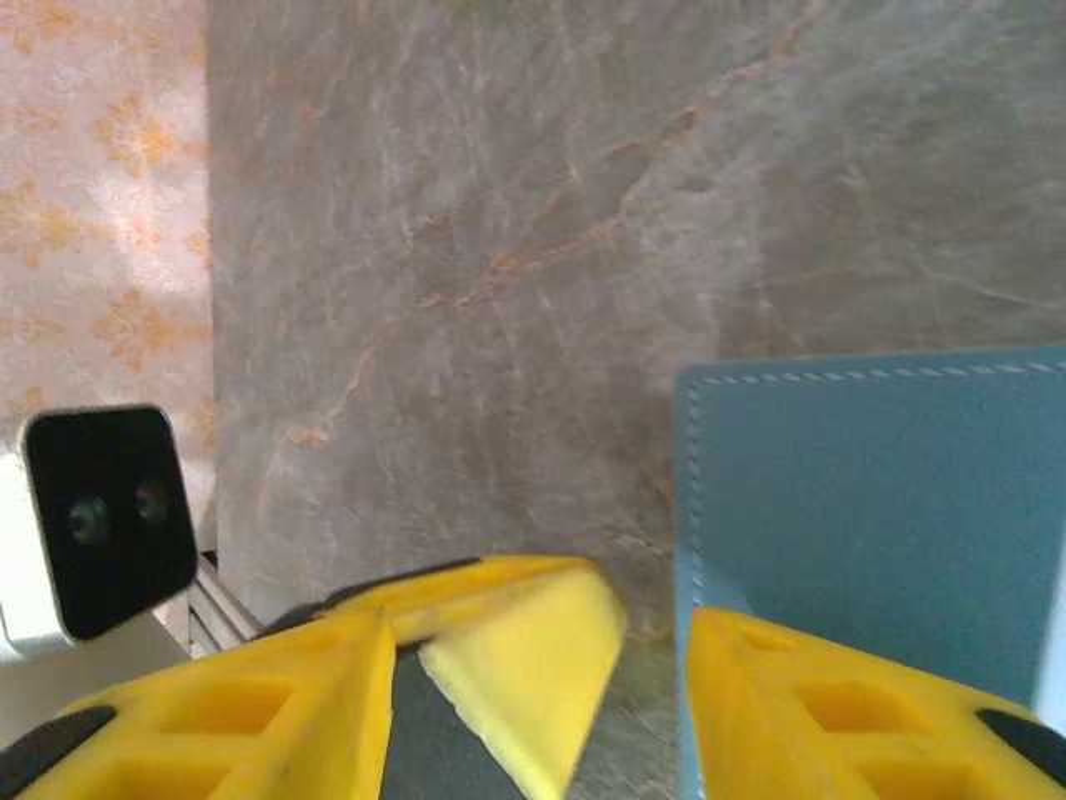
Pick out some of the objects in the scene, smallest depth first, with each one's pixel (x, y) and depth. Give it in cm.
blue leather mat: [906, 509]; 9.3 cm
yellow sponge: [530, 677]; 11.1 cm
silver black camera: [97, 527]; 12.3 cm

